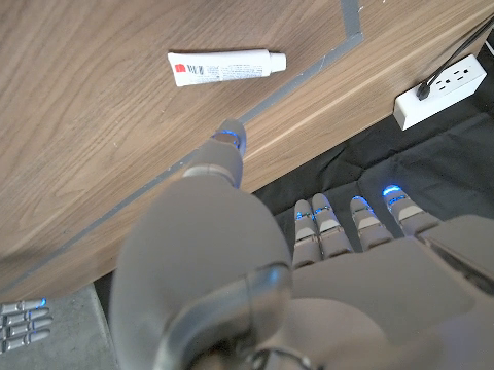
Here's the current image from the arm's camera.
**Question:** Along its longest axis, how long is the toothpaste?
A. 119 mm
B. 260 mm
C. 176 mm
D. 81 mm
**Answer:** A. 119 mm

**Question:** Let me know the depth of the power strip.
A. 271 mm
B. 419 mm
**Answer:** B. 419 mm

